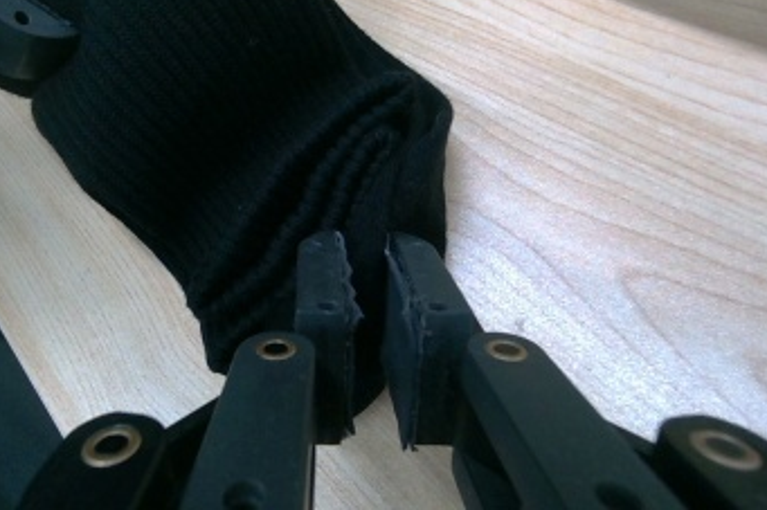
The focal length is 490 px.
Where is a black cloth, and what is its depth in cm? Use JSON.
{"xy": [244, 129], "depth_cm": 10.6}
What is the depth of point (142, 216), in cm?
11.8
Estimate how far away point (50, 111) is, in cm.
11.8
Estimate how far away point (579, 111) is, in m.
0.130
